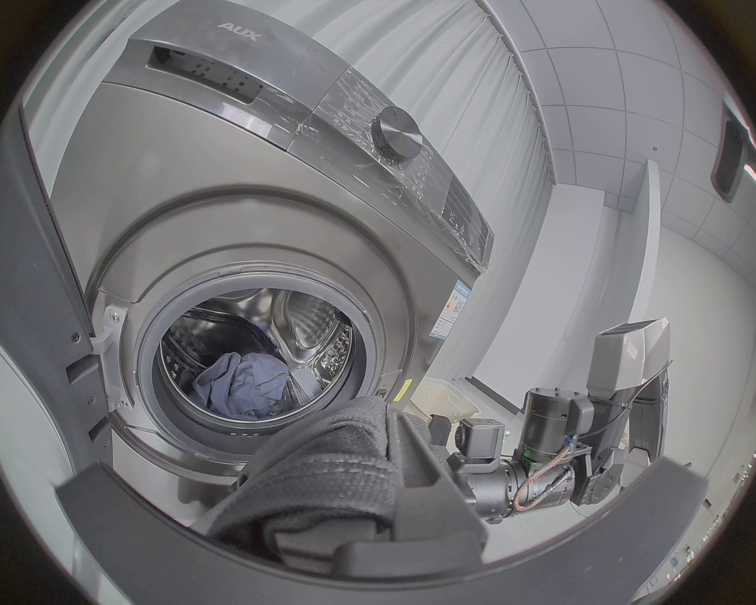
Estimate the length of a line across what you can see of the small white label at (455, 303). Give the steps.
Physical size ≈ 11.1 cm
Edges: (437, 338), (465, 285)
Apparent size = √((465 − 437)² + (338 − 285)²) = 60 px
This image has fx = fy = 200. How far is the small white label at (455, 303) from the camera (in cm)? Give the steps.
Depth = focal length × physical size ÷ apparent size = 200 × 11.1 ÷ 60 = 37.0 cm
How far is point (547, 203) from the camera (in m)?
2.05
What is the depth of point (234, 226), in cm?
15.1
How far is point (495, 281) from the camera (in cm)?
173.8
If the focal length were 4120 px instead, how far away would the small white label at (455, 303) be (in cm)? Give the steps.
Depth = focal length × physical size ÷ apparent size = 4120 × 11.1 ÷ 60 = 762.2 cm
